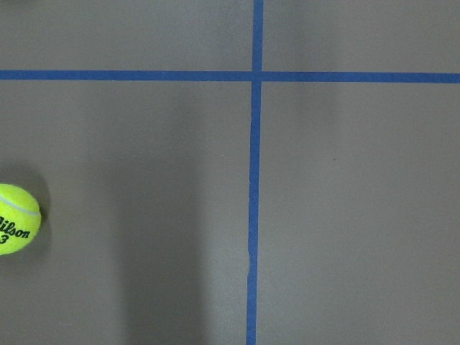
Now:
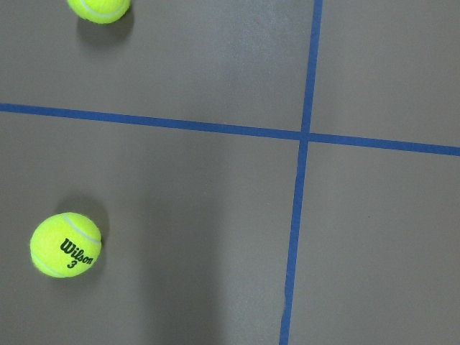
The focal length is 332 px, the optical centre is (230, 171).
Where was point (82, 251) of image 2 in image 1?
[13, 224]
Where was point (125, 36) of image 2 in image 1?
out of view
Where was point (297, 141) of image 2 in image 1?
[249, 83]
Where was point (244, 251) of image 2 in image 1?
[201, 209]
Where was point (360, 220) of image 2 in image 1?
[325, 164]
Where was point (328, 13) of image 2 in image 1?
out of view
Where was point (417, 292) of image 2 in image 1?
[391, 236]
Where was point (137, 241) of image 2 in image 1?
[82, 209]
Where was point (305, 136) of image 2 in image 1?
[257, 76]
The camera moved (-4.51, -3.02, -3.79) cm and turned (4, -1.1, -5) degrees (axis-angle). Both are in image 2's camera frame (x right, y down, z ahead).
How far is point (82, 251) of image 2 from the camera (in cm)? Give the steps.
In image 1: (13, 224)
Lens distortion: small
Without the rotation = (13, 224) rotated by (-4, 1.1, 5) degrees = (15, 228)
Disparity in x = 15 - 82 = -67 px
Pixels from centre = 15 - 230 = -215 px
Depth = (focal length * move right - pixels from centre * move ahead) / disparity = (332 * (-4.51) - (-215) * (-3.79)) / (-67) = (-1497.32 - 814.85) / (-67) = -2312.17 / (-67) = 34.5 cm
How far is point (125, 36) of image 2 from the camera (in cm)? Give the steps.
In image 1: out of view, so can't triangulate
Estimated depth: about 39.9 cm
